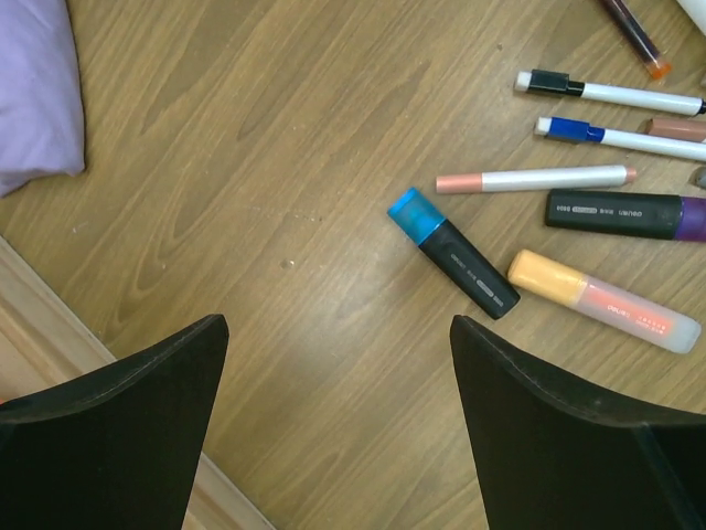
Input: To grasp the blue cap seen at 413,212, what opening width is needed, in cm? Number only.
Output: 3.1
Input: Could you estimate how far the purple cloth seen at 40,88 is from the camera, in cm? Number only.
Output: 33.4
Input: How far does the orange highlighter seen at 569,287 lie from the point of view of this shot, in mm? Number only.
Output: 271
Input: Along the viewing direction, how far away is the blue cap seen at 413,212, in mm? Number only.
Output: 291
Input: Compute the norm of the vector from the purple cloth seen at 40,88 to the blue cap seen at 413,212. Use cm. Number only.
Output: 30.6
